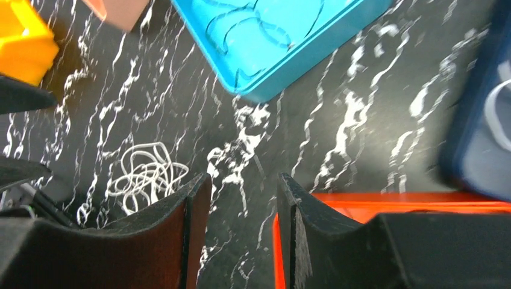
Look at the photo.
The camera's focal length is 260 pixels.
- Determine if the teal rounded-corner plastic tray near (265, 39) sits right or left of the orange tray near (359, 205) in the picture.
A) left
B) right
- A) left
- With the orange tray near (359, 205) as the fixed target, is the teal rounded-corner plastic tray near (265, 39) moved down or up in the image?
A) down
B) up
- A) down
